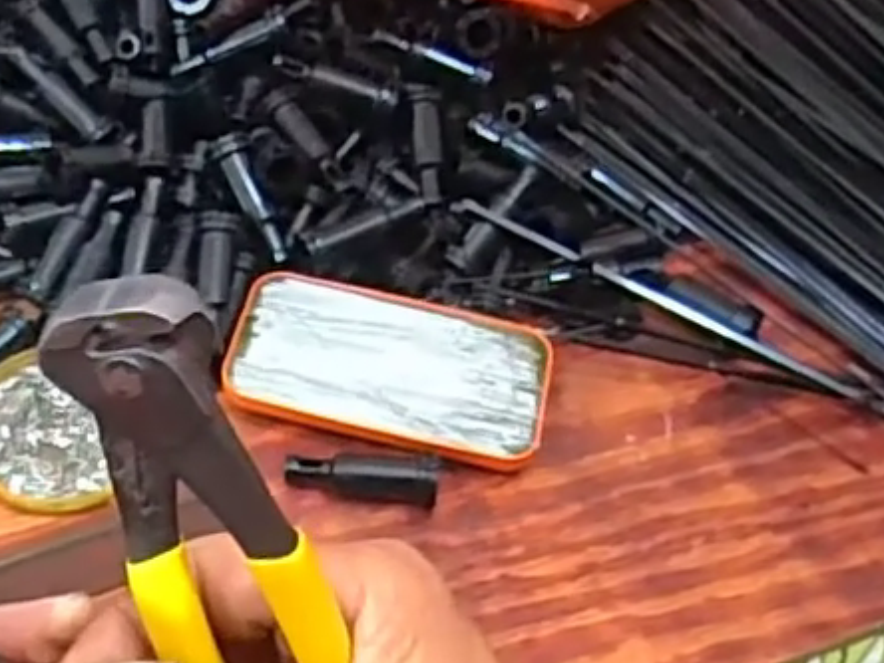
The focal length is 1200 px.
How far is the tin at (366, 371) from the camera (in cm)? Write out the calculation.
Opposite edges: (232, 332), (546, 405)
True size ≈ 14.9 cm
Size in pixels = sqrt((546 - 232)^2 + (405 - 332)^2) = 322 px
Depth = focal length * true size / size in pixels = 1200 * 14.9 / 322 = 55.5 cm
